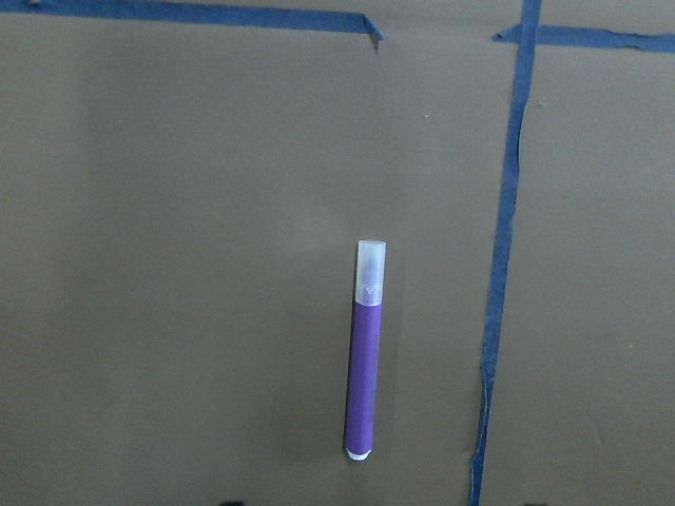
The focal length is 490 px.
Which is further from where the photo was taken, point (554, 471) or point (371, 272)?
point (554, 471)

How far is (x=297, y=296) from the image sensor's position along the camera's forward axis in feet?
0.937

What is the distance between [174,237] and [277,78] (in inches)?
4.17

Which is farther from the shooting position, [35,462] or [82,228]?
[35,462]

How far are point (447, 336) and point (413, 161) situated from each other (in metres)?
0.106

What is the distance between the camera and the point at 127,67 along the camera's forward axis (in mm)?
261

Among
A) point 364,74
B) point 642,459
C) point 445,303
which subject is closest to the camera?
point 364,74

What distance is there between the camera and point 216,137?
0.882ft

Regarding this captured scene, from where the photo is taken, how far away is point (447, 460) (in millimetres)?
307

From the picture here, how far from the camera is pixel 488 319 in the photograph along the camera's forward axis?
0.957 feet

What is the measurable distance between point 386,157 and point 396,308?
0.289 ft

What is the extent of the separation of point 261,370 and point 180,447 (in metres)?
0.071

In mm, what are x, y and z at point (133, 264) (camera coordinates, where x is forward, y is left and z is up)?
(279, 118, -7)

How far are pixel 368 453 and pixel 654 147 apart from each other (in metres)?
0.247

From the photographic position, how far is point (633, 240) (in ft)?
0.939

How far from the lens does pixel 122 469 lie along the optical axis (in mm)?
300

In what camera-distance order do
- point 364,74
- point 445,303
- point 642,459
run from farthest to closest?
point 642,459 > point 445,303 > point 364,74

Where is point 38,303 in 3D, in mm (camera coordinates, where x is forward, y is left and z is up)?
(281, 173, -30)

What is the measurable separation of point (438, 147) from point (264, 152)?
9.7 centimetres

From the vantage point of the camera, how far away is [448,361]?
0.295 meters

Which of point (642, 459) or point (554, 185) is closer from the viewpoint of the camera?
point (554, 185)

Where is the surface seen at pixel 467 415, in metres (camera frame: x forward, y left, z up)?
(0.302, -0.080, -0.102)

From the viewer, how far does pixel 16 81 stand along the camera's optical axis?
0.261 metres
